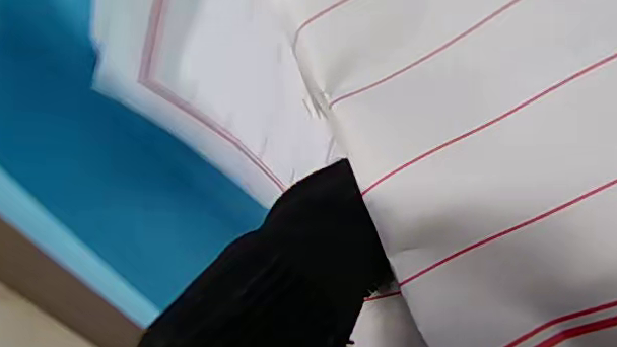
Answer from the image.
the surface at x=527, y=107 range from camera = 10.2 cm.
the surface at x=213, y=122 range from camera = 21.4 cm.
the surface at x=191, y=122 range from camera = 22.1 cm.
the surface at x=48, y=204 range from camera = 19.2 cm.
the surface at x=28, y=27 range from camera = 23.6 cm.
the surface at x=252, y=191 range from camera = 22.7 cm.
